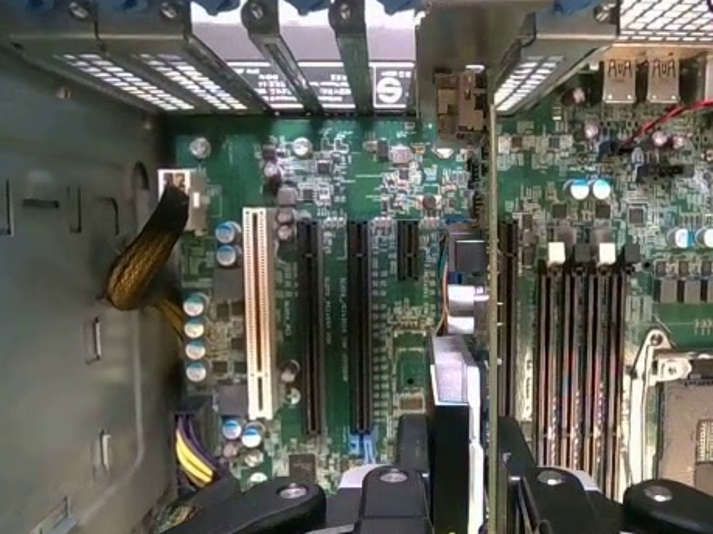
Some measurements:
Between the point at (424, 286) and the point at (331, 519), which is further from where the shot was taken?
=> point at (424, 286)
depth from camera for the point at (368, 120)
(in m)
=> 0.254
How far away from the viewer does the point at (216, 152) sit? (in m)
=> 0.258
Tell me how far into the scene the point at (45, 115) sits, measured from the camera. (in m)
=> 0.179
